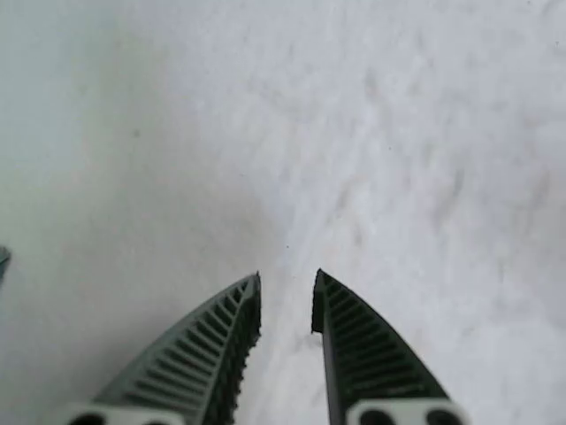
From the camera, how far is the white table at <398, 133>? Maybe 0.170m.
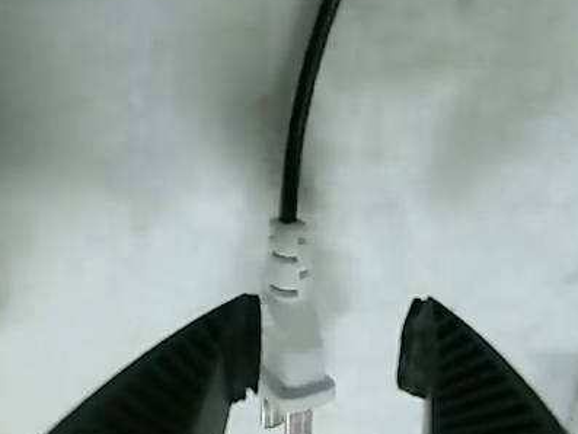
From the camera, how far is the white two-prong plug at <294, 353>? Maybe 0.136m.
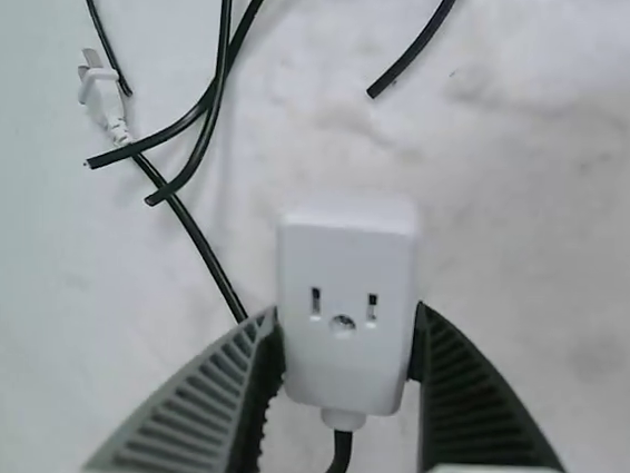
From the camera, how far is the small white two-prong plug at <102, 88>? Maybe 0.243m.
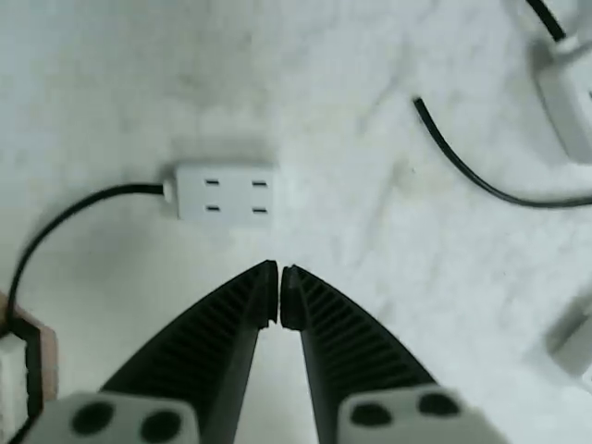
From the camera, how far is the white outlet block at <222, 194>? Maybe 0.190m.
